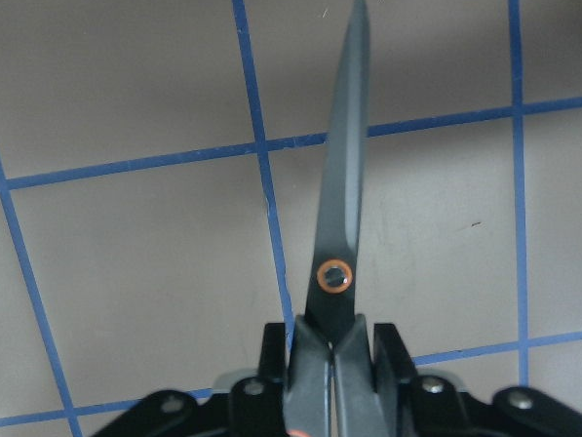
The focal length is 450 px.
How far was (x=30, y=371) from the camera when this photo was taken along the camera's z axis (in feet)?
1.495

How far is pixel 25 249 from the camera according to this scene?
430 mm

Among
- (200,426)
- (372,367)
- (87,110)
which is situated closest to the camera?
(200,426)

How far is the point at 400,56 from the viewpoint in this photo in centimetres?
40.4

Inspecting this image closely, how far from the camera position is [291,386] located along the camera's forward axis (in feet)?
0.442

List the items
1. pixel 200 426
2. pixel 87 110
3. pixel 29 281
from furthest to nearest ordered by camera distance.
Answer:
pixel 29 281, pixel 87 110, pixel 200 426

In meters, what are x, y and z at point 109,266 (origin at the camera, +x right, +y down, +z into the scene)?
(-0.174, 0.046, 0.436)

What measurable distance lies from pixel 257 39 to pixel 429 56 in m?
0.154

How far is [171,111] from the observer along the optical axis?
0.407 meters

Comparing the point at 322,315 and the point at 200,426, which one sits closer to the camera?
the point at 200,426

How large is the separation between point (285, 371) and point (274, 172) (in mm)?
305

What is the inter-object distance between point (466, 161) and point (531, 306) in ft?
0.547

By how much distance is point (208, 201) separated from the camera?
425mm

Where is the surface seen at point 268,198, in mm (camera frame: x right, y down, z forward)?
(-21, -19, 426)

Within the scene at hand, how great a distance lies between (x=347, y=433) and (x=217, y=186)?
0.317m

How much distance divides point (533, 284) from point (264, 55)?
344 millimetres

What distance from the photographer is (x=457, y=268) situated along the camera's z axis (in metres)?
0.445

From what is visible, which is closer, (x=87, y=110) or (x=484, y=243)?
(x=87, y=110)

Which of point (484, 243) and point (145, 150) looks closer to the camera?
point (145, 150)

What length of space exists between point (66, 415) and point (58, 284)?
0.143 metres

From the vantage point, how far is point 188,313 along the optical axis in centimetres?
44.7

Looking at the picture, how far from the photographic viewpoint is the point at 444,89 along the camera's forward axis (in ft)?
1.349

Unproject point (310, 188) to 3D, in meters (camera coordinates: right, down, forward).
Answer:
(0.018, -0.028, 0.425)
